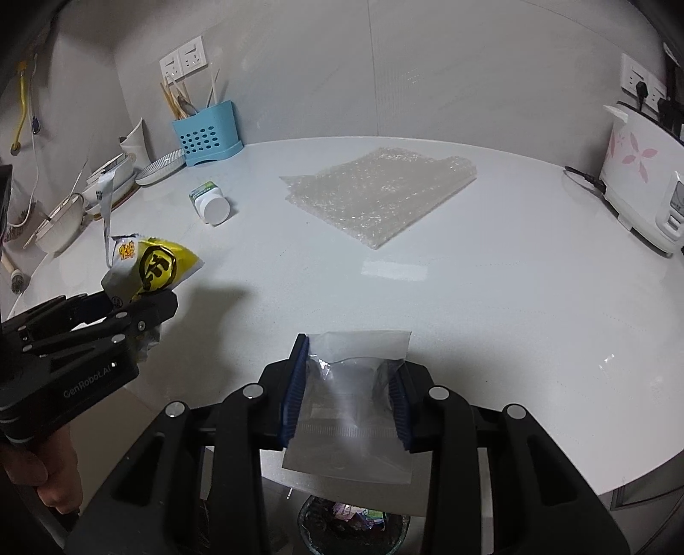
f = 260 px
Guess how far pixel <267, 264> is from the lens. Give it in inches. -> 9.7 in
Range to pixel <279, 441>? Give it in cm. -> 6.2 cm
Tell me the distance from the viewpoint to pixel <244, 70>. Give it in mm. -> 404 mm
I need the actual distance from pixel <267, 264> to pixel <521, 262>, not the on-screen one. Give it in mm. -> 245 mm
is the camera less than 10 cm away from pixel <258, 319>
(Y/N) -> N
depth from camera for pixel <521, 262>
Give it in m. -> 0.215 m
